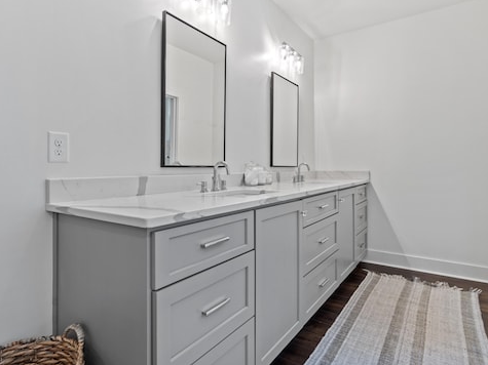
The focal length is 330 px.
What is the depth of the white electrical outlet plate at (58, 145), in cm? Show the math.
Opposite edges: (58, 131), (58, 163)
Real span ≈ 11.7 cm
Span in pixels = 163 - 131 = 32 px
Distance = focal length * real span / span in pixels = 330 * 11.7 / 32 = 120.7 cm
